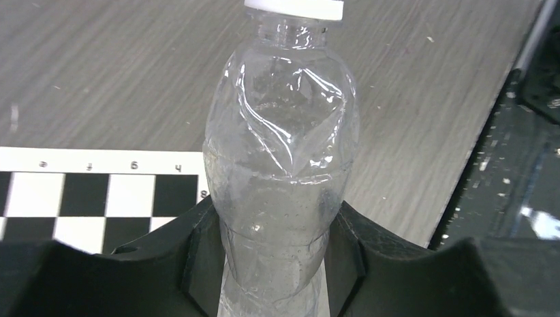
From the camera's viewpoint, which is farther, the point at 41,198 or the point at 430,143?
the point at 430,143

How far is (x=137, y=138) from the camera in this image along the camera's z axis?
26.2 centimetres

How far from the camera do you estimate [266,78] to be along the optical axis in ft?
0.304

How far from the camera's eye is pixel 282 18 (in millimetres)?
92

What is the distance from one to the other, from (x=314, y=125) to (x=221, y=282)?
83mm

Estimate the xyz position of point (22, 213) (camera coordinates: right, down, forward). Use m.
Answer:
(-0.208, 0.045, 0.235)

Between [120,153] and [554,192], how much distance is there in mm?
432

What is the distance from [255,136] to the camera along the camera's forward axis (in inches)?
3.48

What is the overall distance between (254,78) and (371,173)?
22.0cm

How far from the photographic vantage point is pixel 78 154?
0.823ft

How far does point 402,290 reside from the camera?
53 mm

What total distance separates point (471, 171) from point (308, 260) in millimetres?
279

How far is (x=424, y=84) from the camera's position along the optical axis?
318 millimetres

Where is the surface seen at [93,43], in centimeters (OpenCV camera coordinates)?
(-17.7, -10.9, 27.6)

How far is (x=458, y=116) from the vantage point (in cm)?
31.5

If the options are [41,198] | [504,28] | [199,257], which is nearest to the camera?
[199,257]

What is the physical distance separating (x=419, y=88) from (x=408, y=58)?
3.5 cm

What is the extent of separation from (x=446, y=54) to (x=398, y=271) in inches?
13.98

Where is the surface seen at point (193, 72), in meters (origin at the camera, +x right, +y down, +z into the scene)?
(-0.083, -0.083, 0.283)

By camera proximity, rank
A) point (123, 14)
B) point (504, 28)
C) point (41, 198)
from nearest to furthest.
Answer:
point (41, 198) < point (123, 14) < point (504, 28)

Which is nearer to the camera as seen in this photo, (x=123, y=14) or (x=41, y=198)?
(x=41, y=198)

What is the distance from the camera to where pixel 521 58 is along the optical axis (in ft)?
1.128

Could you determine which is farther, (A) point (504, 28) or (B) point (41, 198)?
(A) point (504, 28)
